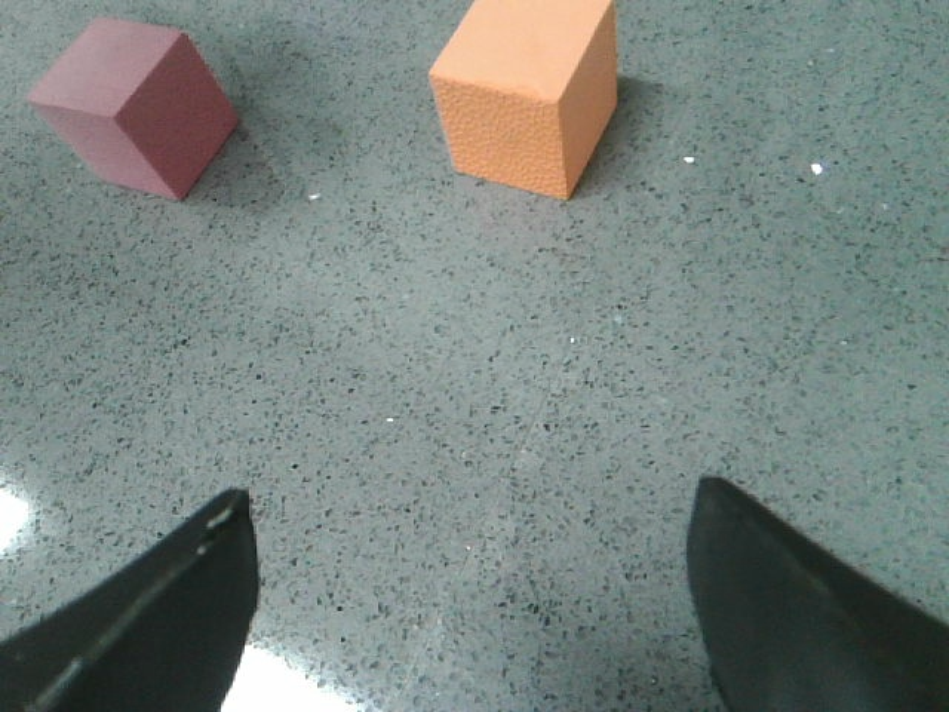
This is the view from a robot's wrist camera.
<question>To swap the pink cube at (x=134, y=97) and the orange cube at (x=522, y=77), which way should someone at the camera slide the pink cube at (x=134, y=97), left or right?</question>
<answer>right</answer>
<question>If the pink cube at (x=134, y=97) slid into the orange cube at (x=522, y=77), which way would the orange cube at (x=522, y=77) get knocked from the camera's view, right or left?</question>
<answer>right</answer>
